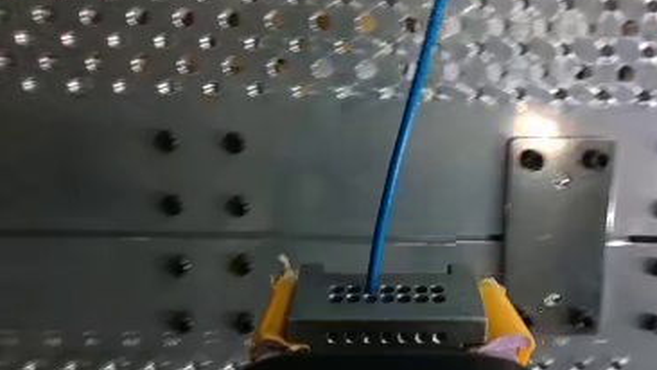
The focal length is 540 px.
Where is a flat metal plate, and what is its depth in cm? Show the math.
Location: (557, 230)
Edges: (549, 335), (561, 137)
Apparent size = sqrt((561 - 549)**2 + (335 - 137)**2) = 198 px
True size ~ 9.9 cm
Distance from the camera = focal length * true size / apparent size = 540 * 9.9 / 198 = 27.0 cm
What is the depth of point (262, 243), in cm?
26.4
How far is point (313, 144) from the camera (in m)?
0.254
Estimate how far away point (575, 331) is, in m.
0.274
